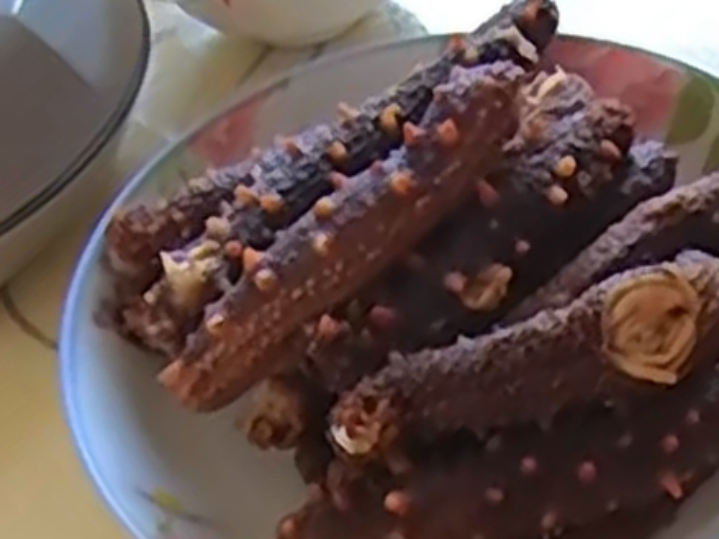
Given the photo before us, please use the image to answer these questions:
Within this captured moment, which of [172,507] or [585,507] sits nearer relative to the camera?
[585,507]

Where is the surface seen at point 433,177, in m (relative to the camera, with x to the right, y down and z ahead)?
(0.017, -0.021, 0.270)

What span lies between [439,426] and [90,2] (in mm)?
187

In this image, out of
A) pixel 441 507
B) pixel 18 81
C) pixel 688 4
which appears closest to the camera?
pixel 441 507

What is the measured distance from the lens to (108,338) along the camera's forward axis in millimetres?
307

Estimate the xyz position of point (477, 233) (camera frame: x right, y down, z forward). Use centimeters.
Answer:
(2.6, -0.8, 26.8)

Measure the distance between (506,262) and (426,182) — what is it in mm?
26

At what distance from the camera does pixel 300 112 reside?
1.165 feet

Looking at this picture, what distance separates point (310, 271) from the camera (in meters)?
0.259

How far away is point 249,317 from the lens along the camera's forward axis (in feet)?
0.844

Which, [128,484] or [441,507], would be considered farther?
[128,484]

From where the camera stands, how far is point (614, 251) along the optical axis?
27.0 cm

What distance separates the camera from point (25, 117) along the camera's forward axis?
33.7cm

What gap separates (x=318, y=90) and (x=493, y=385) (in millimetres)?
140

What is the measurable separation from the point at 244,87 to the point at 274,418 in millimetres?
178

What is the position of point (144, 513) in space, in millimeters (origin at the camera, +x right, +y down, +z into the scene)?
(-47, 53, 264)

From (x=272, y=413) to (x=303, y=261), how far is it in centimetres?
4.0

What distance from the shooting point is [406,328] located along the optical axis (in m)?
0.259

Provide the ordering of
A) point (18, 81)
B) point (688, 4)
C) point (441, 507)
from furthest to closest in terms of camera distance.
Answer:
point (688, 4)
point (18, 81)
point (441, 507)

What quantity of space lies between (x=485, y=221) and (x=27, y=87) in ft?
0.466

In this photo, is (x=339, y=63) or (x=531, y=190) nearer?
(x=531, y=190)

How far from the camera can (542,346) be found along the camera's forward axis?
24.5 centimetres

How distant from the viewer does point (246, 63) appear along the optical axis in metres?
0.424
